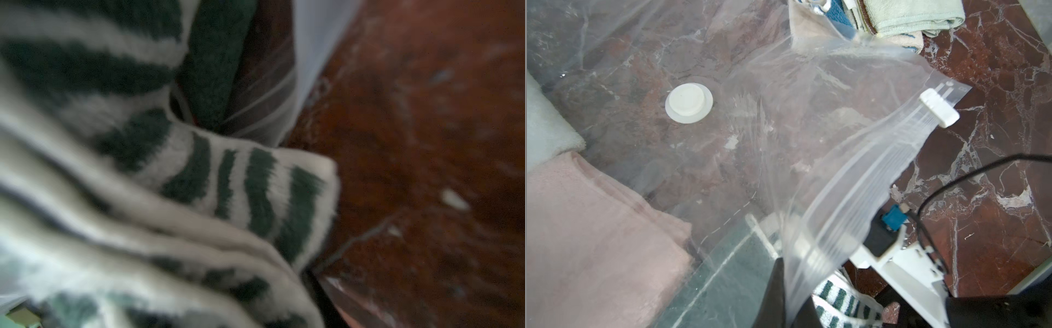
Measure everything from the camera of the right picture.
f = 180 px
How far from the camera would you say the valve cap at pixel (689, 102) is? 0.236 m
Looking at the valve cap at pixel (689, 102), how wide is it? 0.059 m
